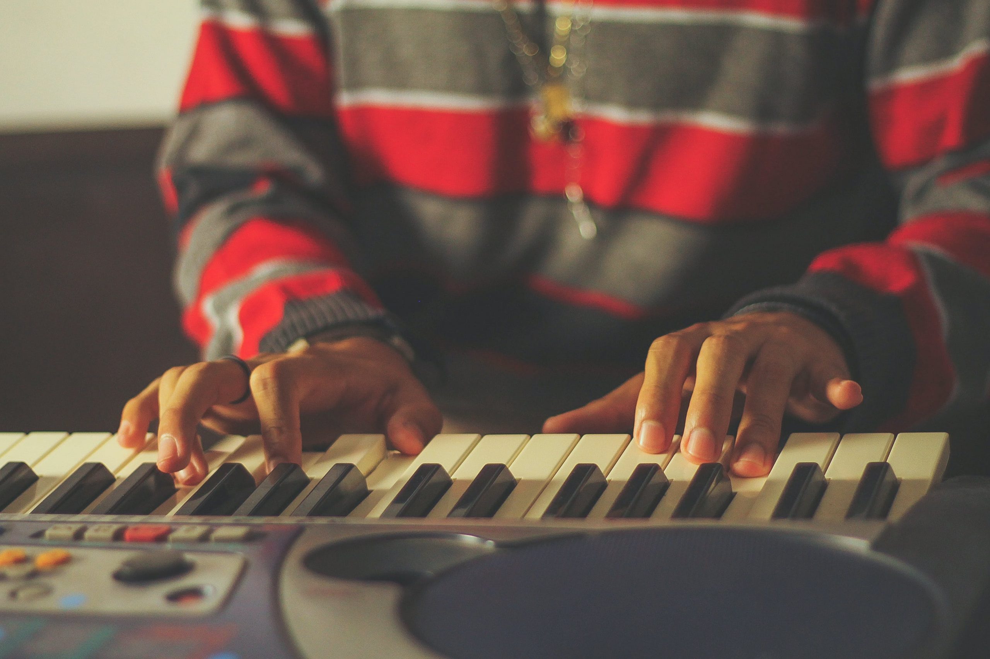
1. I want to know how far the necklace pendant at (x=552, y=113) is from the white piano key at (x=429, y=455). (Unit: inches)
around 15.4 inches
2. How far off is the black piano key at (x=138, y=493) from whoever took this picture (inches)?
around 23.9 inches
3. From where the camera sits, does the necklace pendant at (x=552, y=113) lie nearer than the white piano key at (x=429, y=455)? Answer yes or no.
no
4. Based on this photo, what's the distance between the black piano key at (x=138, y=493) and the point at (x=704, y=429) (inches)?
around 9.4 inches
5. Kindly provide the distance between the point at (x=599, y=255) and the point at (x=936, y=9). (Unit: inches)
around 10.3 inches
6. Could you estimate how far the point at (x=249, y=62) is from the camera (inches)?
around 39.8 inches
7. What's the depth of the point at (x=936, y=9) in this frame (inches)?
around 33.9 inches
